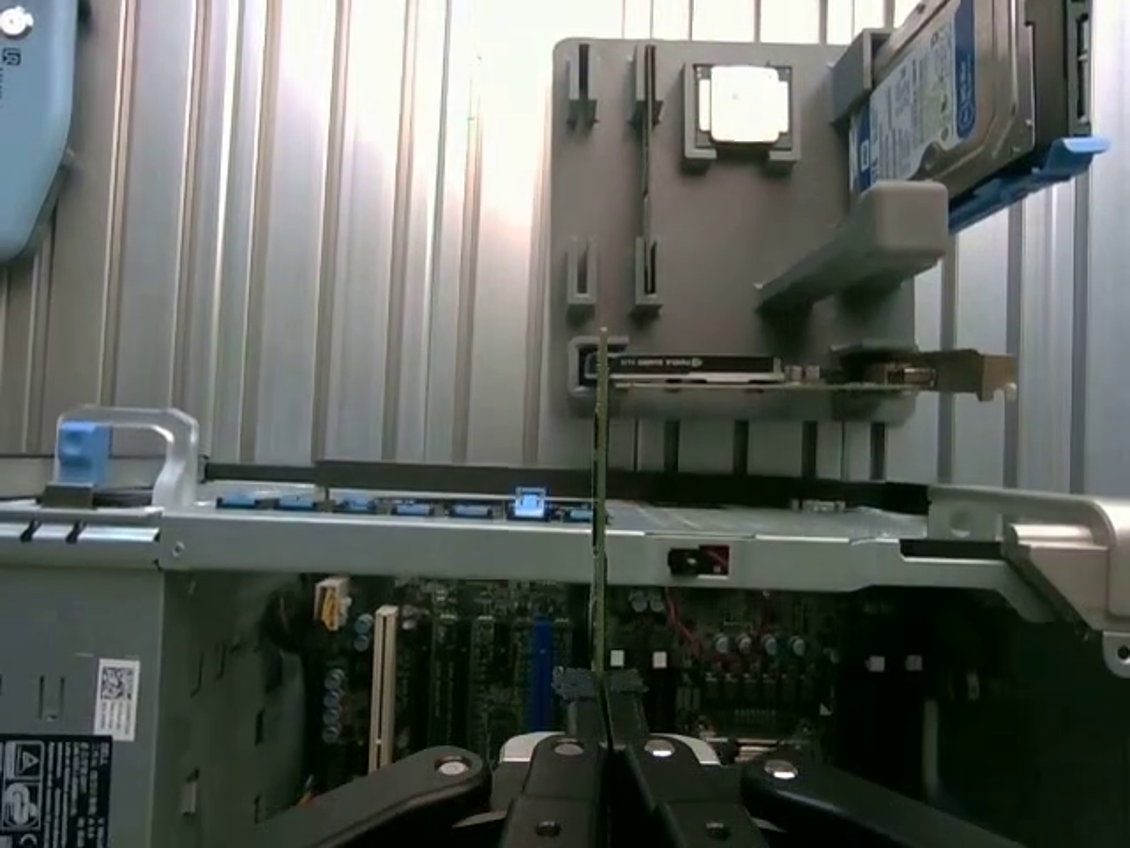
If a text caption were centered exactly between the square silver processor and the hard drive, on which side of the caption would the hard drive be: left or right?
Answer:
right
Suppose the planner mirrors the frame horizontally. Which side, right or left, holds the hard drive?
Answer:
left
